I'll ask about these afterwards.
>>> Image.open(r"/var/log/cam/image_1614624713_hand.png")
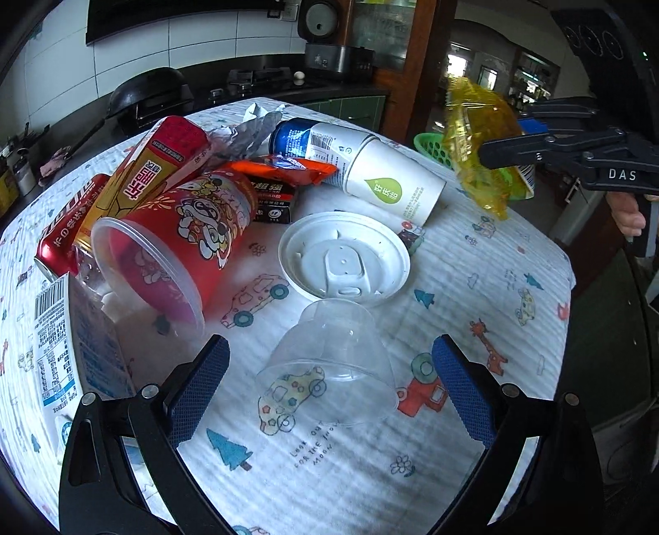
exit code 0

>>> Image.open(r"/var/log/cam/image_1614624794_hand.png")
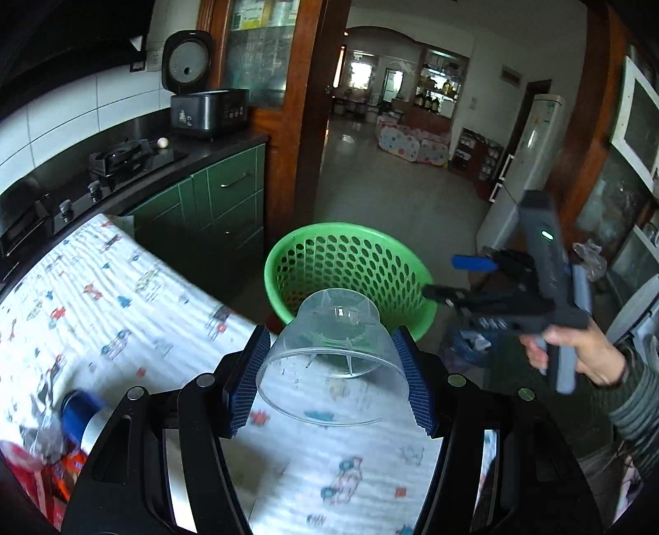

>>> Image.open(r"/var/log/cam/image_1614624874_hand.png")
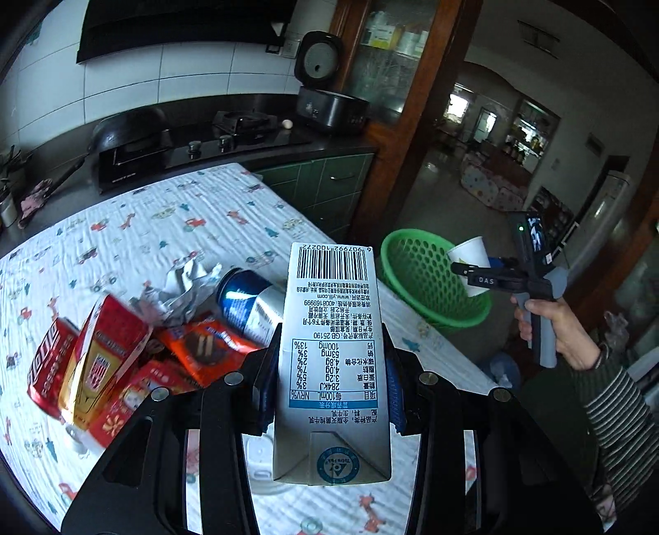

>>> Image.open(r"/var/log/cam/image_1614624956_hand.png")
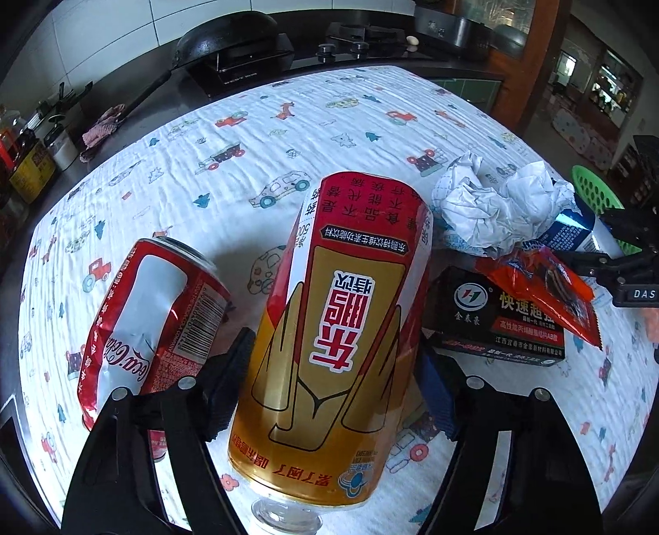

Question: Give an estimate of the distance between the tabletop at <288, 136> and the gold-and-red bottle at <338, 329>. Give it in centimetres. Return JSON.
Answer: {"value_cm": 23.0}

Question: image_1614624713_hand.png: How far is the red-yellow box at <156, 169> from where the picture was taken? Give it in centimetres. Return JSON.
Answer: {"value_cm": 15.0}

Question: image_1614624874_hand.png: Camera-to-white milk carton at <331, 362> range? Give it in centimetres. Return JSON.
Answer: {"value_cm": 8.6}

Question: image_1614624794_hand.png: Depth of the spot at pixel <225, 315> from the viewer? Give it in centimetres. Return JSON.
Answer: {"value_cm": 27.8}

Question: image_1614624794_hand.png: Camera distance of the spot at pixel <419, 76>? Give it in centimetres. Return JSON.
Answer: {"value_cm": 352.6}

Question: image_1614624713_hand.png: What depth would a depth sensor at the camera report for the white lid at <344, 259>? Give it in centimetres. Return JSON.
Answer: {"value_cm": 19.5}

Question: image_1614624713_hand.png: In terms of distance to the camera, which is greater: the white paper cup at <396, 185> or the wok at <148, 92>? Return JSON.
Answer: {"value": "wok"}

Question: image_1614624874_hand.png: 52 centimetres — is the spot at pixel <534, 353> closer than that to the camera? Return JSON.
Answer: {"value": true}

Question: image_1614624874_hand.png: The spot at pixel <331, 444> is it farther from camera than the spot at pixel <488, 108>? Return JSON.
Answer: {"value": false}

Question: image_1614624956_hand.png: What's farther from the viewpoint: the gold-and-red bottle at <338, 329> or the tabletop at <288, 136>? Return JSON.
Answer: {"value": "tabletop"}

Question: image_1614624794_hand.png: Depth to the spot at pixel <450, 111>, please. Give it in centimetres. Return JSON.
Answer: {"value_cm": 362.1}

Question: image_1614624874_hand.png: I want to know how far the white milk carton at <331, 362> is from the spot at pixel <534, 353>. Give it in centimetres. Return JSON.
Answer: {"value_cm": 34.1}

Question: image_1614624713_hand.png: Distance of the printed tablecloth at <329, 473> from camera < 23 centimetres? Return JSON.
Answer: {"value": true}

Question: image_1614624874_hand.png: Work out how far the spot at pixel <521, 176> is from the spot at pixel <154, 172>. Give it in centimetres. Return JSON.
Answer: {"value_cm": 496.9}

